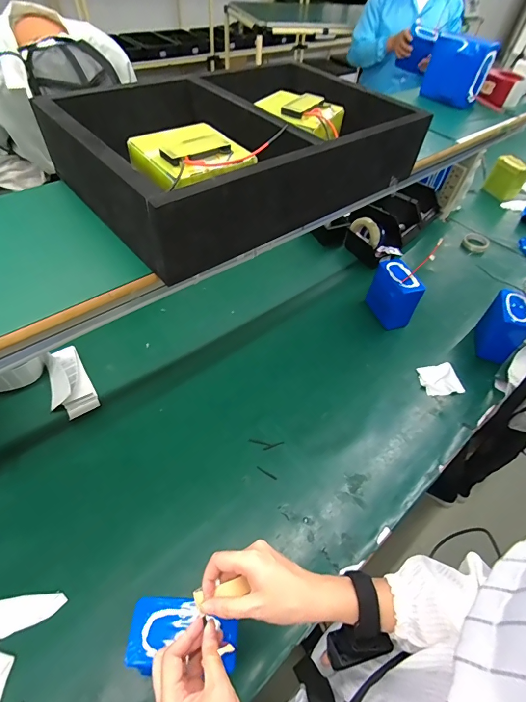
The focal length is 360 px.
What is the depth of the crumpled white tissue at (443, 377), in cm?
95.8
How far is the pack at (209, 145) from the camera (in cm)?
53.0
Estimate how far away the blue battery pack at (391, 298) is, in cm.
106.6
